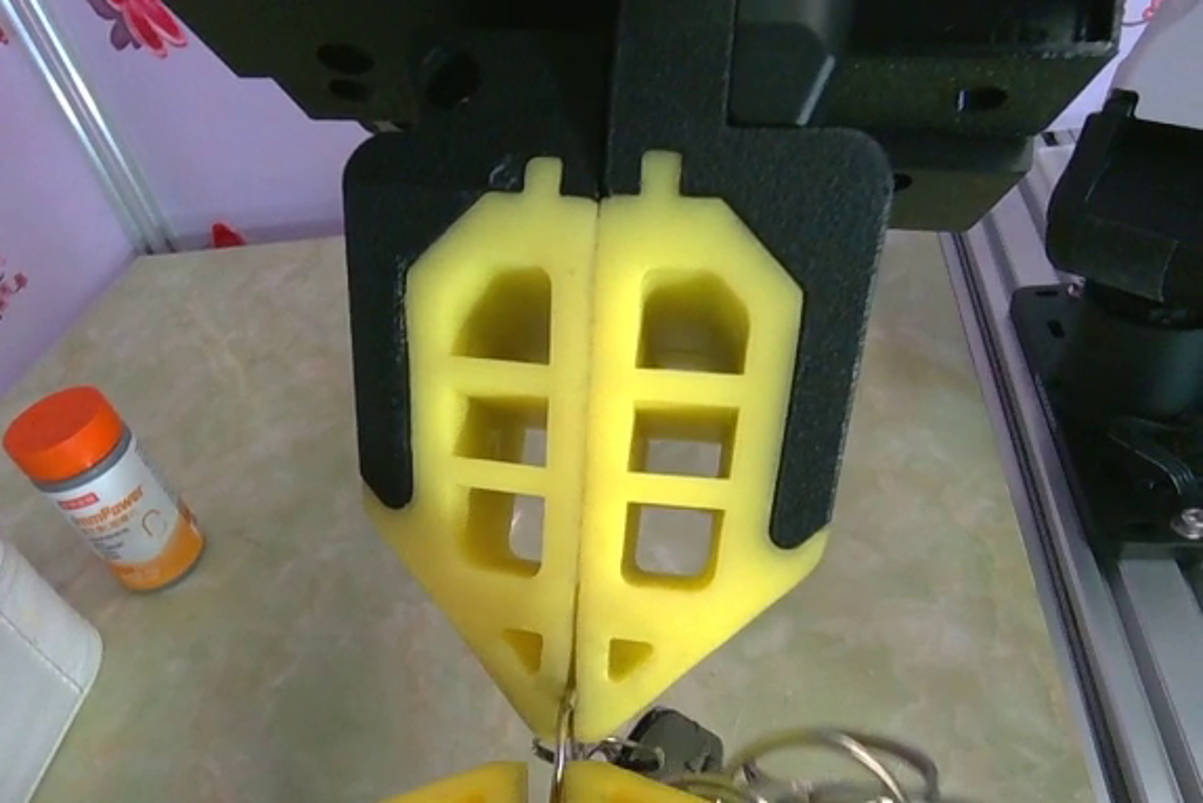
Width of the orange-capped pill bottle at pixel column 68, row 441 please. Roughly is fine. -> Something like 5 centimetres.
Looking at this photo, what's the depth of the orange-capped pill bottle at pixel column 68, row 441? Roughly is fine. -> Looks like 39 centimetres.
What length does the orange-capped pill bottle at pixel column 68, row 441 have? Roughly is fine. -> 12 centimetres, roughly.
